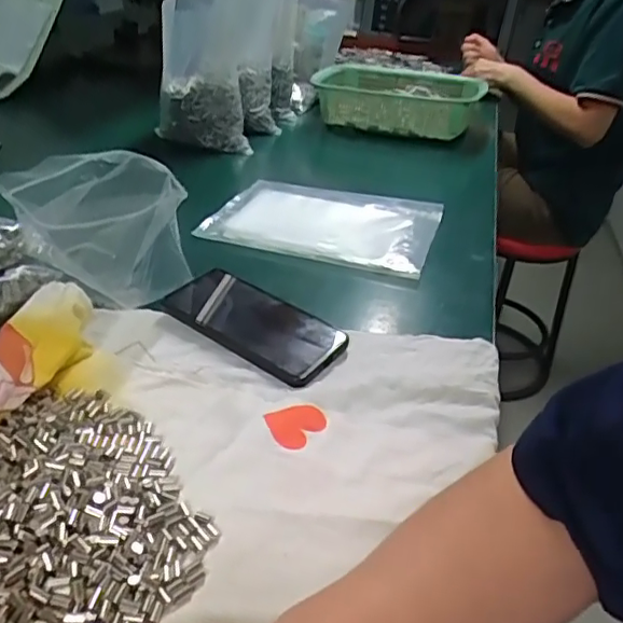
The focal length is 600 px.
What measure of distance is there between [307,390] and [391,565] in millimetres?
201

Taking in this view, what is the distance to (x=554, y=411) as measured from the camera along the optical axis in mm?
328

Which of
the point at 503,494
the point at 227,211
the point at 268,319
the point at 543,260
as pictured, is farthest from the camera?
the point at 543,260

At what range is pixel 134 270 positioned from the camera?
1.566 feet

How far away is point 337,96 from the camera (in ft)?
3.370

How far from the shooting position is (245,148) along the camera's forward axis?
0.958 metres

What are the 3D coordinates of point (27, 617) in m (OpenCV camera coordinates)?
(-0.140, 0.151, 0.298)

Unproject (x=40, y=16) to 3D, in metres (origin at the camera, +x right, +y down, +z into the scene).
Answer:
(-0.524, -0.570, 1.164)

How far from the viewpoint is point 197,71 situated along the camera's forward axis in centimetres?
94.6

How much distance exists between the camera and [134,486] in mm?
381

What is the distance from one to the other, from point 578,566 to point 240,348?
29.7cm

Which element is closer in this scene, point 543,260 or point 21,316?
point 21,316

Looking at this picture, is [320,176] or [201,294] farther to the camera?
[320,176]

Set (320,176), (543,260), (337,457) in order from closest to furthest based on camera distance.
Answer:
(337,457) < (320,176) < (543,260)

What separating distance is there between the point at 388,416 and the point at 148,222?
23.1cm

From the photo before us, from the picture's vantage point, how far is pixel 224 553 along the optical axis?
0.351 meters

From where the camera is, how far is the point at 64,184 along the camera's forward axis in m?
0.437

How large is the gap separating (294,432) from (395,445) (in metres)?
0.073

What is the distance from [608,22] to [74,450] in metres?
1.088

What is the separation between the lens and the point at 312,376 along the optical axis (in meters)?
0.485

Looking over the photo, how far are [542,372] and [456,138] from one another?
90.3 centimetres

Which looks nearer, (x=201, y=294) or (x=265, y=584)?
(x=265, y=584)

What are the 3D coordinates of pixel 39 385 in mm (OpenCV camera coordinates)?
(-201, 55, 445)
